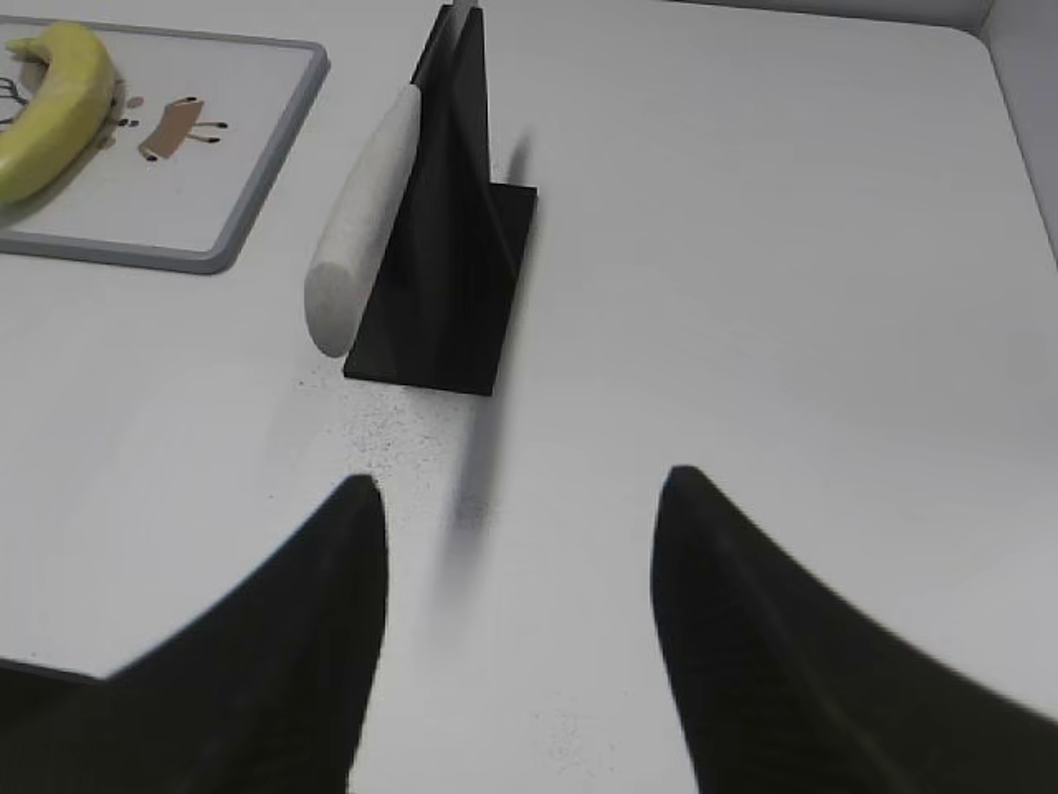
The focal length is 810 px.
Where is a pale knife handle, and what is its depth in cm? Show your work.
Position in the image: (354, 240)
Edge pixels: (332, 207), (390, 227)
Apparent size = √((390 − 332)² + (227 − 207)²) = 61 px
True size ≈ 2.2 cm
Depth = focal length × true size ÷ apparent size = 810 × 2.2 ÷ 61 = 29.2 cm
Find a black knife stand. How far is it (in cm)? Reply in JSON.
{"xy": [438, 306], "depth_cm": 39.9}
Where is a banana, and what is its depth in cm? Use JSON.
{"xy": [68, 108], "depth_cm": 50.3}
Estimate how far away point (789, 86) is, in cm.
57.4
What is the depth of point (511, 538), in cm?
36.8
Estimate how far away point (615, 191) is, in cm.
50.9
